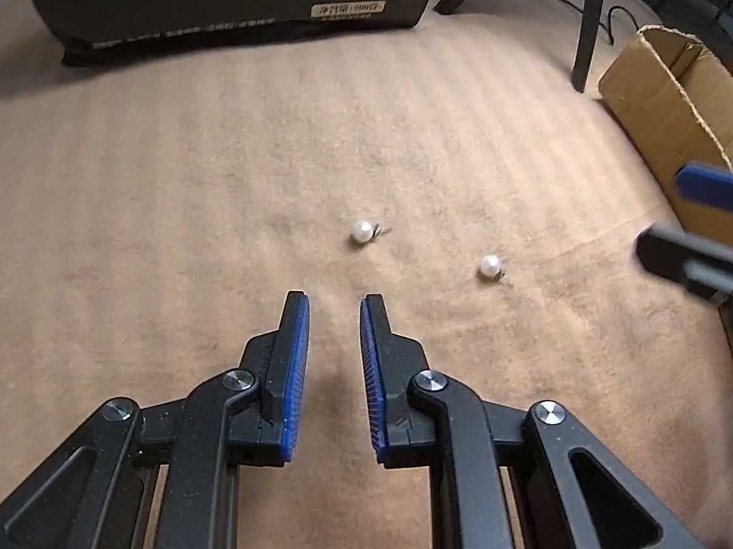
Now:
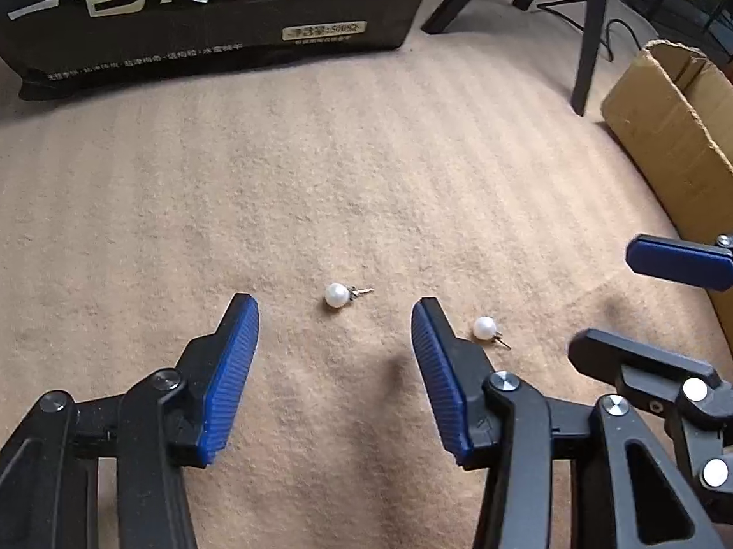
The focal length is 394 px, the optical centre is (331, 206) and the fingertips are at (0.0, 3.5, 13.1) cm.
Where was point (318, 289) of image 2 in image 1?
[346, 227]
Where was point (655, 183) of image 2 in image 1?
[647, 154]
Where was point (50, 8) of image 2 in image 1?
out of view
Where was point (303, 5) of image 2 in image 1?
out of view
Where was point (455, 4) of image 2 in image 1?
out of view
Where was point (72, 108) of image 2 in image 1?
[116, 74]
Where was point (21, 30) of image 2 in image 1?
[69, 3]
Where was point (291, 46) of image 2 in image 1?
[318, 22]
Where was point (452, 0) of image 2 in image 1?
out of view
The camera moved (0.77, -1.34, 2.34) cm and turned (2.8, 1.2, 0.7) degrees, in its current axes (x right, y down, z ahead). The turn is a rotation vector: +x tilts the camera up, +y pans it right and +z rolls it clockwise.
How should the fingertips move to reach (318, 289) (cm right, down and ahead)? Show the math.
Same point in image 1: (346, 227)
Lens distortion: small
With the camera's turn undone = (346, 227) rotated by (-2.8, -1.2, -0.7) degrees = (338, 246)
Shift in y = 246 − 289 = -43 px
Pixels from centre = 246 − 206 = 40 px
Depth = (focal length × move down − pixels from centre × move ahead) / shift = (394 × (-1.34) − 40 × 2.34) / (-43) = (-527.96 − 93.6) / (-43) = -621.56 / (-43) = 14.5 cm
Right of the camera = (x − centre x) × depth / focal length = (318 − 331) × 14.5 / 394 = -0.5 cm
Down from the camera = (y − centre y) × depth / focal length = (289 − 206) × 14.5 / 394 = 3.1 cm
Offset = (right, down, depth) − fingertips = (-0.5, 3.1, 14.5) − (0.0, 3.5, 13.1) = (-0.5, -0.4, 1.4) cm
Between the fingers? maybe
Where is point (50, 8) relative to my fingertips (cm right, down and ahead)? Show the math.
Same point in image 1: out of view, so can't triangulate
Depth ≈ 12.9 cm
Right of the camera ≈ -12.9 cm
Down from the camera ≈ -9.1 cm
Offset = (right, down, depth) − fingertips = (-12.9, -9.1, 12.9) − (0.0, 3.5, 13.1) = (-12.9, -12.6, -0.2) cm
Between the fingers? no
